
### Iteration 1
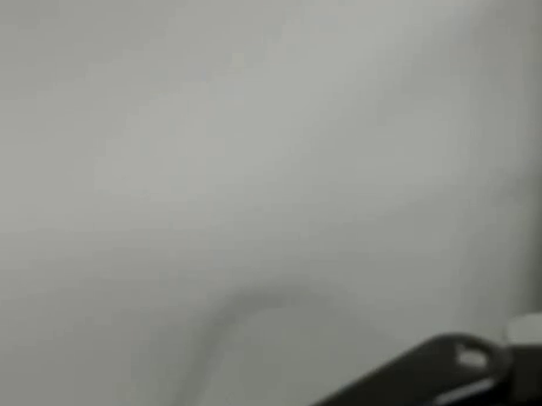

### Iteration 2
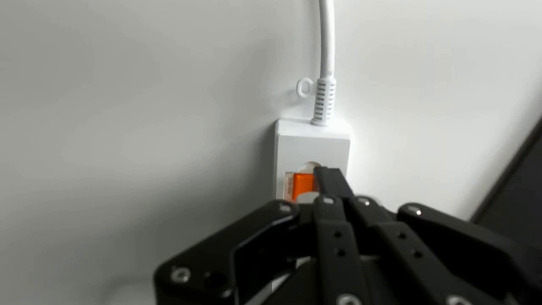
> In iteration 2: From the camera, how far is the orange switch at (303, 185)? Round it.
19 cm
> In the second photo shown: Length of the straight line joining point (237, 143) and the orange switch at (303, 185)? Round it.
7 cm
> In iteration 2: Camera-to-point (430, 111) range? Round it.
21 cm
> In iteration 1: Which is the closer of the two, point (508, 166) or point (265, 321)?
point (508, 166)
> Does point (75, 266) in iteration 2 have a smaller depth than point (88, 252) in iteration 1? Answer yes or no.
yes
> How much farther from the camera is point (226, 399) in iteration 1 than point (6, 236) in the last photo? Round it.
13 cm
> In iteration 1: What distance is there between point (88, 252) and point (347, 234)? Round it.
11 cm
